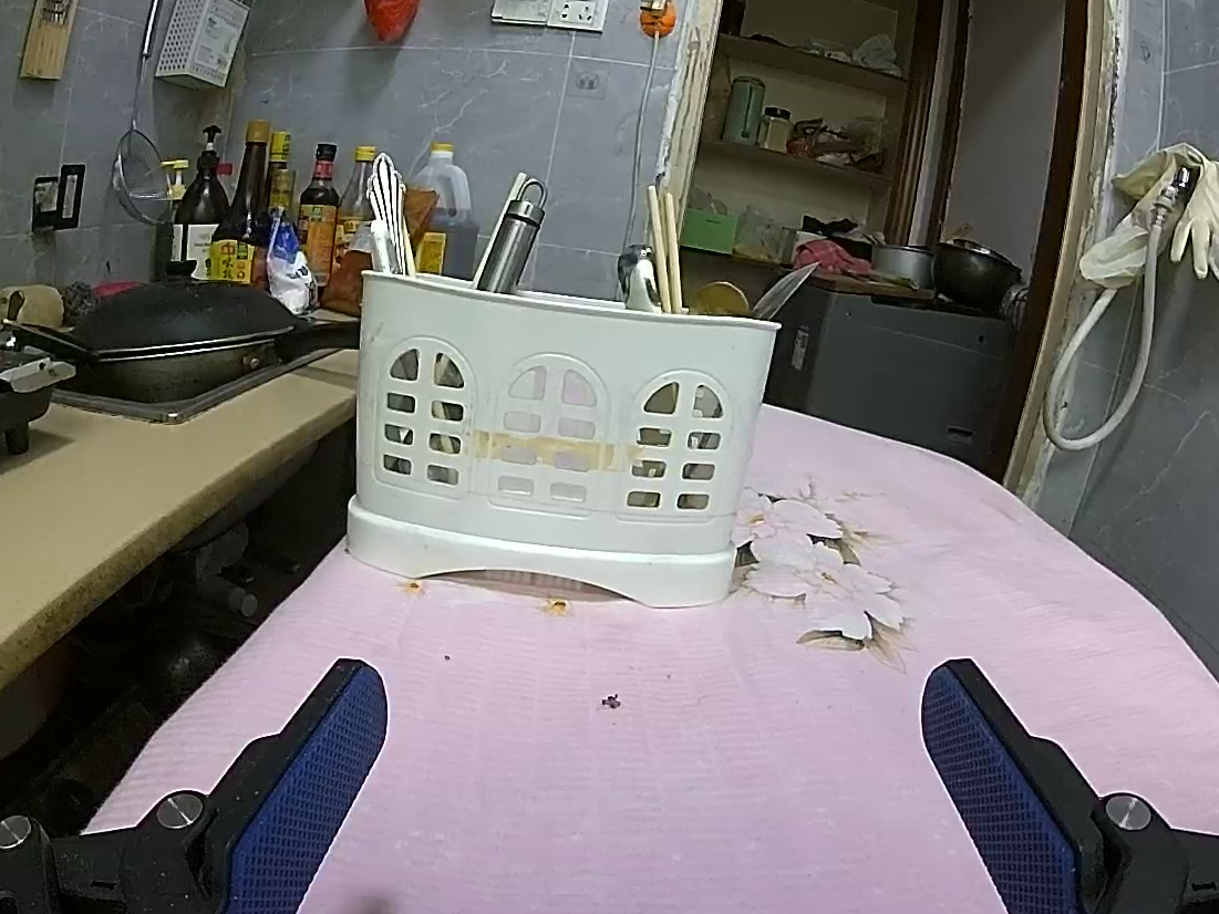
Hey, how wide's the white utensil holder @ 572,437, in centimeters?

Close to 11.5 centimeters.

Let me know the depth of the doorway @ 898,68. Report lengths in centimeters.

It's 192.3 centimeters away.

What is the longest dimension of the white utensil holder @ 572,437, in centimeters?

It measures roughly 17.4 centimeters.

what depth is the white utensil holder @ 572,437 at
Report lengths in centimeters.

Maybe 27.3 centimeters.

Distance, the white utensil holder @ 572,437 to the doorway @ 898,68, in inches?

It's about 92.3 inches.

